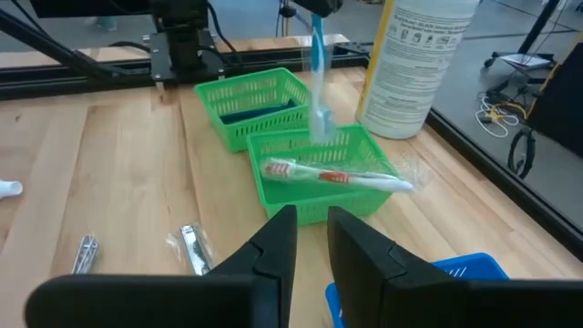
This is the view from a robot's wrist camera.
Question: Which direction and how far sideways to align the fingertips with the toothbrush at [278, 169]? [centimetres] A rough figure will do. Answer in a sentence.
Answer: Seen from the wrist camera, the toothbrush at [278, 169] is offset from the fingertips by 2 cm left.

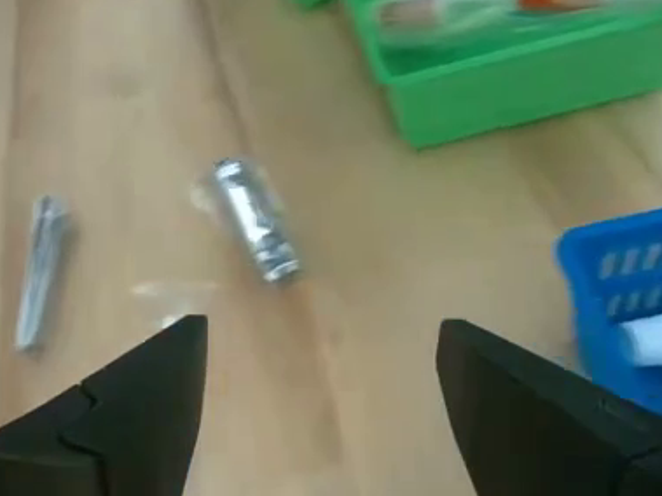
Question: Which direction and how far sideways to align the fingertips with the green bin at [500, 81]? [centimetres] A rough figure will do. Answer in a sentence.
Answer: Seen from the wrist camera, the green bin at [500, 81] is offset from the fingertips by 8 cm right.

